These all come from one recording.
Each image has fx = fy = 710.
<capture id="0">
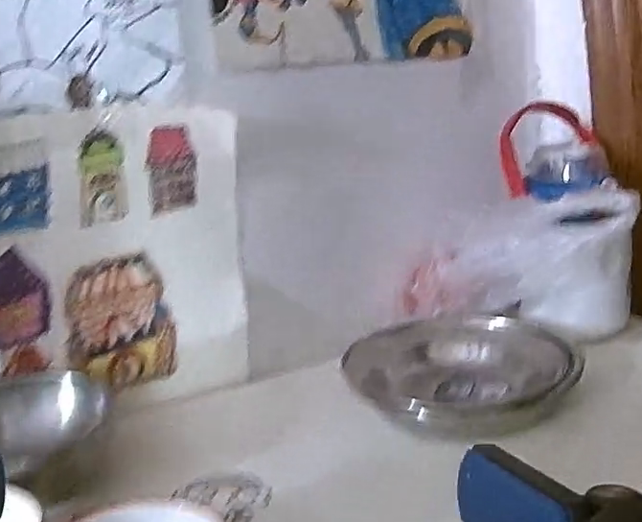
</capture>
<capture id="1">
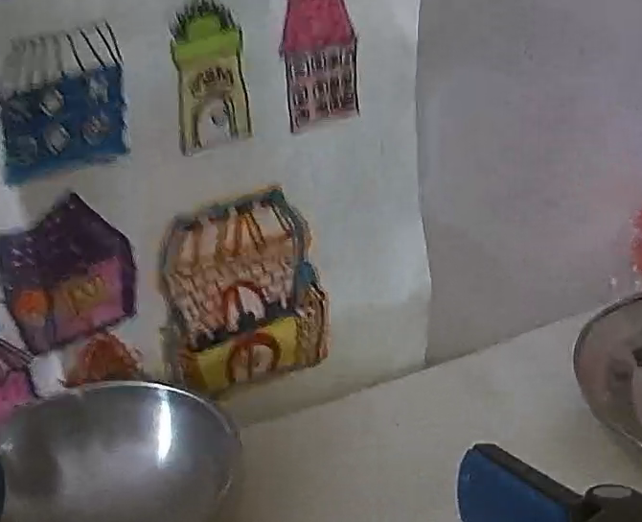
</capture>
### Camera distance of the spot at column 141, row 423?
Around 297 mm.

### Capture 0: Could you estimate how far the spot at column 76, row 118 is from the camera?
Around 457 mm.

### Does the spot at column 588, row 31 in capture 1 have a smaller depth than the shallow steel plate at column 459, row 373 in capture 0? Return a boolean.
True

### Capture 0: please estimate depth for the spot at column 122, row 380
Around 500 mm.

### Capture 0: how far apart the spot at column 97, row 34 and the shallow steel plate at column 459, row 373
Around 352 mm.

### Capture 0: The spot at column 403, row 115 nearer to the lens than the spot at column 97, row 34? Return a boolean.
False

